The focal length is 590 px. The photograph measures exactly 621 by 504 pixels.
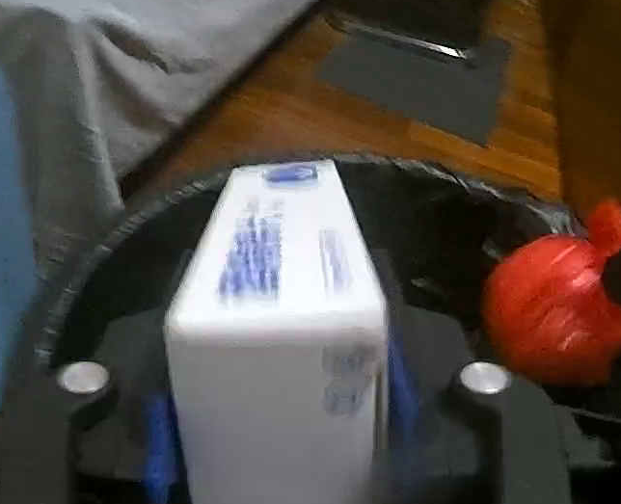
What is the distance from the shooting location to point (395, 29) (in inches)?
68.10

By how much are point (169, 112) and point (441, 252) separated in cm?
69.3

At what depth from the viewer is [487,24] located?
198.4 cm

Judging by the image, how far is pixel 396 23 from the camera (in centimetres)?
175.5

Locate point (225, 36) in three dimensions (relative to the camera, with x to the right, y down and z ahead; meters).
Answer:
(-0.161, -0.404, 1.057)

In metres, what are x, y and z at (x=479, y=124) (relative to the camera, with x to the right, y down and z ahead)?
(0.442, -0.318, 1.471)

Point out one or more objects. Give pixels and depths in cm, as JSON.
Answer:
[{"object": "open bin", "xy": [107, 265], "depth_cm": 28.3}]

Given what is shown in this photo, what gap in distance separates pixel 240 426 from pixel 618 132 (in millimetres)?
1195

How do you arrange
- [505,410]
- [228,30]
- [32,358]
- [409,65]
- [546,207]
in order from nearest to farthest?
1. [505,410]
2. [32,358]
3. [546,207]
4. [228,30]
5. [409,65]

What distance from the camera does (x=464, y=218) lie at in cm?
36.9

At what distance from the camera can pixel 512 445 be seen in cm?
7.5

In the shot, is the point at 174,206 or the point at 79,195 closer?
the point at 174,206

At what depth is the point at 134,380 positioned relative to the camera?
0.09 meters

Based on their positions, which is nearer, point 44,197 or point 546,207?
point 546,207

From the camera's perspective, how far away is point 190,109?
1.04 meters

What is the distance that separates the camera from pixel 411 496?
7.8 centimetres

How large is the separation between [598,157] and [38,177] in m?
1.08

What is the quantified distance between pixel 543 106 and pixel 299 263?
68.75 inches
